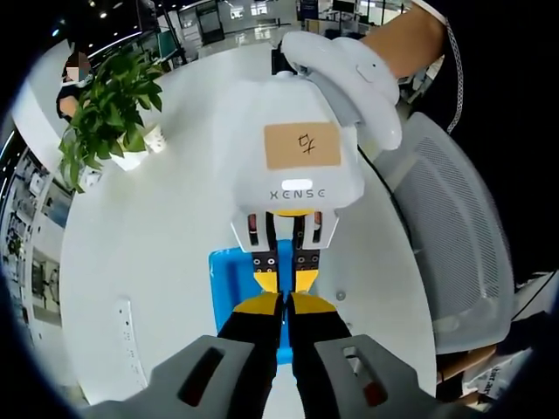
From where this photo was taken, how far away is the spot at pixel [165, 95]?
about 0.671 m
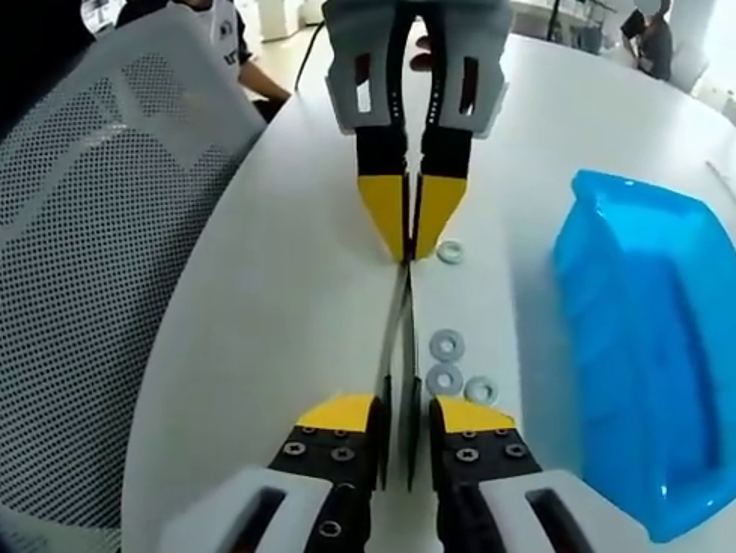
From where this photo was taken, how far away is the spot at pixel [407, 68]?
about 0.340 m
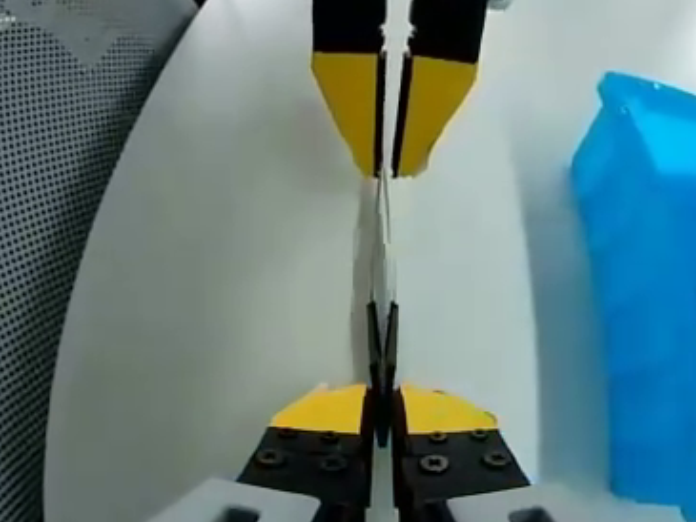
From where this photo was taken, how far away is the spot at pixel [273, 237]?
about 0.154 m
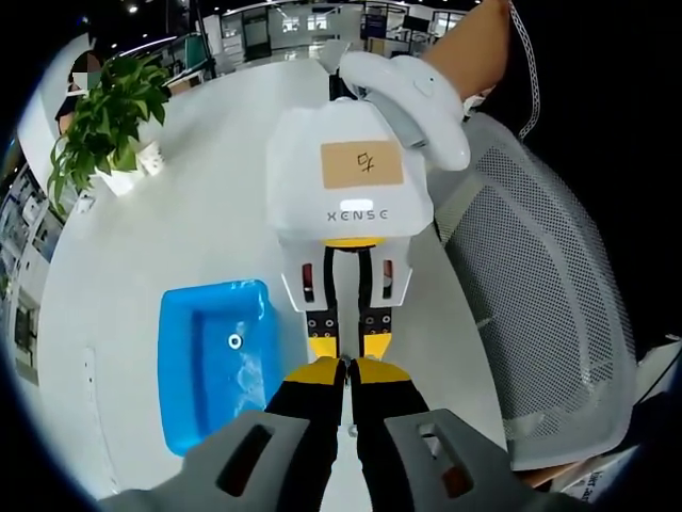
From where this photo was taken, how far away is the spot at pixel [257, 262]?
about 0.255 m
